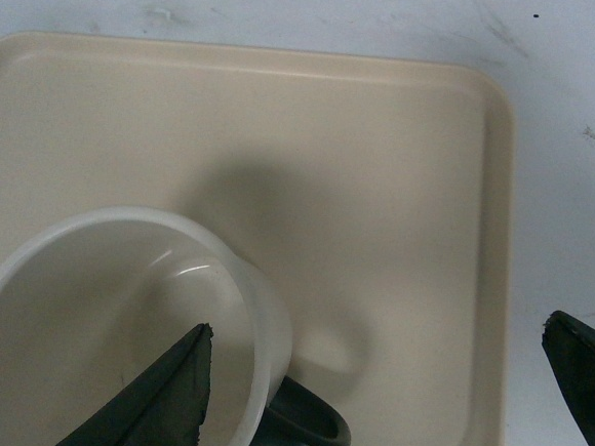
The forward offset of the plate at (409, 190) from the gripper's fingertips along the tool axis is 12.4 cm.
Measured from the fingertips, the mug at (113, 323) is 13.8 cm away.
The left/right displacement of the plate at (409, 190) relative to the tool tip is 3.5 cm right.
